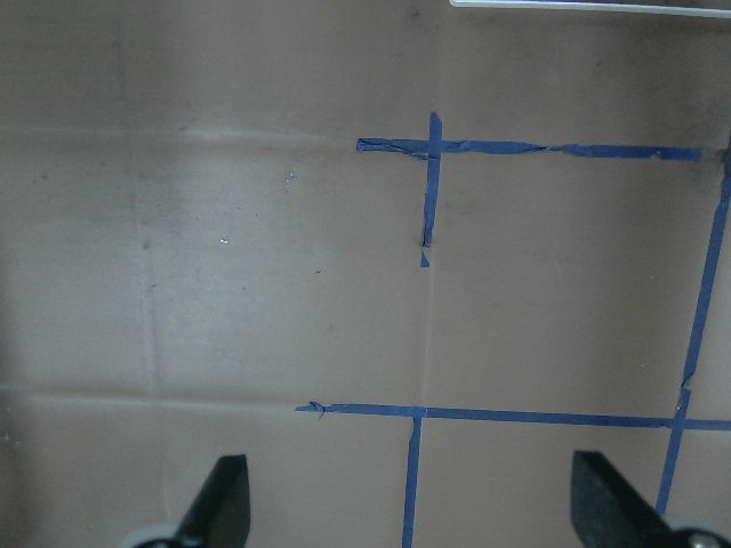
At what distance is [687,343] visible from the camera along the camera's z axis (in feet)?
1.531

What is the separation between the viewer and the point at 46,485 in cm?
53.0

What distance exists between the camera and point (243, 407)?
0.499 metres

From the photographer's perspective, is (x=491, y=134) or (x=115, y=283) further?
(x=115, y=283)

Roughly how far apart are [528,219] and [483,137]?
0.078 metres

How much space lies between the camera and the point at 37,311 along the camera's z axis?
1.581 ft

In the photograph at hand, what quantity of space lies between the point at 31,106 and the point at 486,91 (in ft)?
1.217

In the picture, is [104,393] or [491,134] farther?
[104,393]

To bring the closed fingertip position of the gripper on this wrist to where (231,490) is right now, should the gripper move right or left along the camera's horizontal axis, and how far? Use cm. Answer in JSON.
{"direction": "left", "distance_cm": 4.5}

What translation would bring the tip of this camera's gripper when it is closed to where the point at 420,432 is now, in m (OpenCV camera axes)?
(0.038, 0.091, 0.338)

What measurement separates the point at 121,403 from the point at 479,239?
1.197ft

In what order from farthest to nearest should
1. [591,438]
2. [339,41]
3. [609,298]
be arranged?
1. [591,438]
2. [609,298]
3. [339,41]

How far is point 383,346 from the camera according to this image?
47.8 cm

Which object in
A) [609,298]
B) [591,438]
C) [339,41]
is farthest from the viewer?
[591,438]

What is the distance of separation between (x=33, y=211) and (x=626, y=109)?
1.644 feet

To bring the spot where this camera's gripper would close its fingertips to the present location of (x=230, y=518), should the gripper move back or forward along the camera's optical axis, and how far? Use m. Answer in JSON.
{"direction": "back", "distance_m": 0.033}

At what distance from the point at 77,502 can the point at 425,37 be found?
1.802 ft

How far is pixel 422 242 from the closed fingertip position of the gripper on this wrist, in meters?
0.307

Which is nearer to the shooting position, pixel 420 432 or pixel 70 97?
pixel 70 97

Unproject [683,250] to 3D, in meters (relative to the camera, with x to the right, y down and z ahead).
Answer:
(0.266, -0.020, 0.446)

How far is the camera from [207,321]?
1.568ft

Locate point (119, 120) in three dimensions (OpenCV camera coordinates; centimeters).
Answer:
(-20.4, -12.6, 43.6)

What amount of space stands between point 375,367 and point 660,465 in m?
0.286

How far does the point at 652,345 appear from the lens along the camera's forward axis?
1.537 feet

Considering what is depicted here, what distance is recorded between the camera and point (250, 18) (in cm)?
41.3

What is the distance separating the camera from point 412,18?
1.341ft

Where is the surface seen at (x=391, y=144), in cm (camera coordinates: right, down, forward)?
(1.9, -10.6, 43.3)
